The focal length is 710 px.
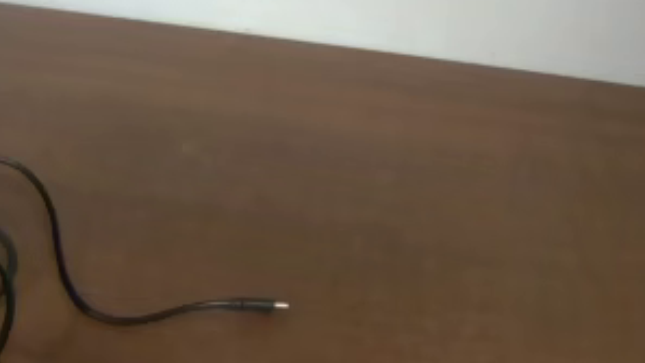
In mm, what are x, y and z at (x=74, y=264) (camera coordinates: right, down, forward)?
(-126, 42, 368)

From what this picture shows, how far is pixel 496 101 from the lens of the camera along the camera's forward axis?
0.561 metres

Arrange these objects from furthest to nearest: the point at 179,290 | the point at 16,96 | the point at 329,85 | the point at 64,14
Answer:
the point at 64,14 → the point at 329,85 → the point at 16,96 → the point at 179,290

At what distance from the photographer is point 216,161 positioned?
45.7cm

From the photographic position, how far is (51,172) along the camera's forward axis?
434mm

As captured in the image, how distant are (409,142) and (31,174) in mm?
246

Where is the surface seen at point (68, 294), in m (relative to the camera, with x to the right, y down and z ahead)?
(-0.122, 0.054, 0.349)

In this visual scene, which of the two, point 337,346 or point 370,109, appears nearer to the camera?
point 337,346

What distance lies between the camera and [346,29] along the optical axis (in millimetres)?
621

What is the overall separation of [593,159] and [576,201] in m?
0.061

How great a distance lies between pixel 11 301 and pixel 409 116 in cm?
30.1

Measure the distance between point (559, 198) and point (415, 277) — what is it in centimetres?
13.1

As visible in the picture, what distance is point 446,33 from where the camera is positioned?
61.0cm

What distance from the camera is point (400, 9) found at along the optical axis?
0.605 meters

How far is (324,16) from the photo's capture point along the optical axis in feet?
2.026

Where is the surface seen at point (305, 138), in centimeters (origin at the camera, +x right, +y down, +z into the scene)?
(-1.1, -3.1, 49.2)

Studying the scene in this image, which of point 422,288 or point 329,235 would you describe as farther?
point 329,235

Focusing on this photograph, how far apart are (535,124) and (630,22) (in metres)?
0.143

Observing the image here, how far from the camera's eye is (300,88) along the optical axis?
553 mm

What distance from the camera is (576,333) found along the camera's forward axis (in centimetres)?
35.2

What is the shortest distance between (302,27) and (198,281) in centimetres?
32.7

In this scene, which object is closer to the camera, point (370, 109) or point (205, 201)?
point (205, 201)

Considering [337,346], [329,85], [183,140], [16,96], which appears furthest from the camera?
[329,85]
